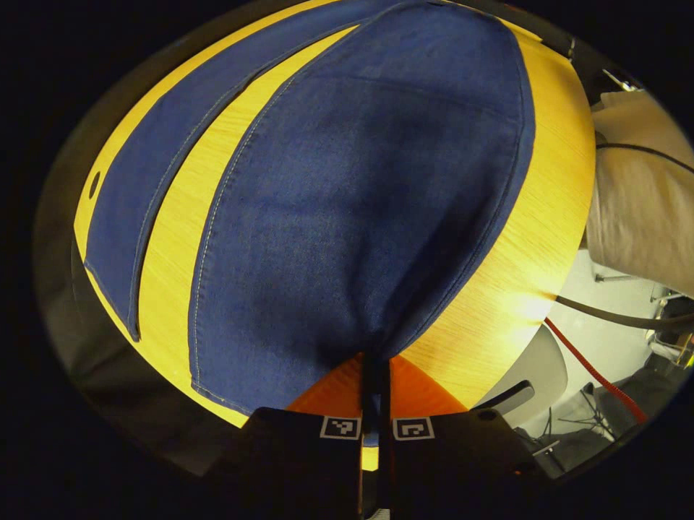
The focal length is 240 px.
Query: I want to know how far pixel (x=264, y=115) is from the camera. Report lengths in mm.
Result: 134
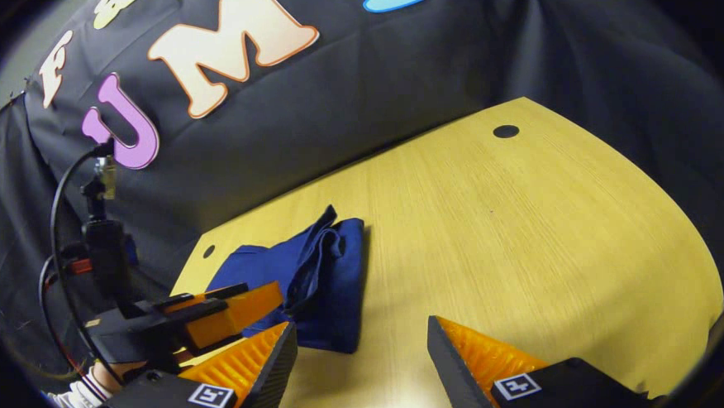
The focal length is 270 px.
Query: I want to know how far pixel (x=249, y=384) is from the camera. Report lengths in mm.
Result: 76
